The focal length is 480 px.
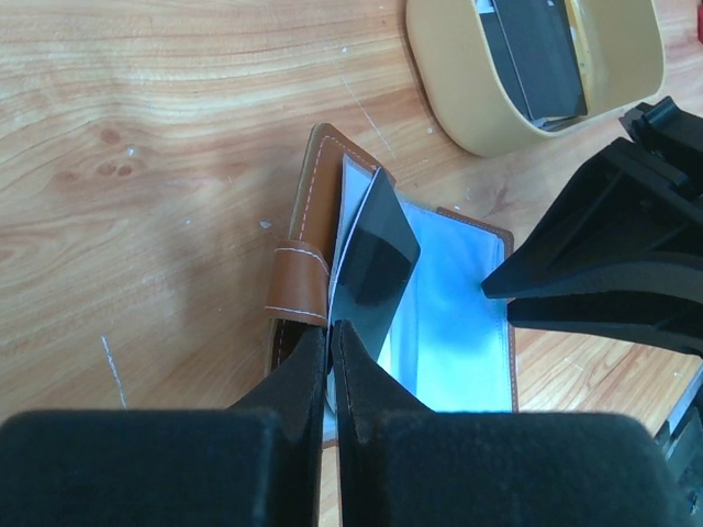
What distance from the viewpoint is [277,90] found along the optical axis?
7.28 inches

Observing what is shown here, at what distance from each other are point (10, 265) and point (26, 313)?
1.4 cm

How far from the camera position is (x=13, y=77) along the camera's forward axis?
0.133m

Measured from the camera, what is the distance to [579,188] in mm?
203

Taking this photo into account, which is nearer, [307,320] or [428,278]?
[307,320]

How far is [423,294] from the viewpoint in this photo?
209mm

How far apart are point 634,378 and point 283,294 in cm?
30.3

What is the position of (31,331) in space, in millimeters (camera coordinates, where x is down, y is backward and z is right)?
(19, -129, -90)

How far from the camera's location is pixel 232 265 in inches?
6.56

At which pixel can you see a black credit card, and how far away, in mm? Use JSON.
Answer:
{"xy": [378, 258], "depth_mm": 171}

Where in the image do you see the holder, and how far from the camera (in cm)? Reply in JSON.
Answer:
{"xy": [456, 331], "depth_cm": 21.7}

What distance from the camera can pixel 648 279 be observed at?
0.521ft

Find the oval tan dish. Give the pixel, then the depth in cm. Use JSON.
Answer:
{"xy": [444, 77], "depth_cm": 21.5}

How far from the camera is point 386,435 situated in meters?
0.034

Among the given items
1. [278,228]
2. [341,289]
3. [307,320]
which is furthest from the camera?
[278,228]

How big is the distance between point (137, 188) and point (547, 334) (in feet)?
0.755

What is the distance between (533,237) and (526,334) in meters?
0.070

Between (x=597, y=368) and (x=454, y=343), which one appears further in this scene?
(x=597, y=368)

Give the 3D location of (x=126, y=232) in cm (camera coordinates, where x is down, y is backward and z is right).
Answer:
(-1.0, -14.7, -7.1)

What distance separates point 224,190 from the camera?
168 mm
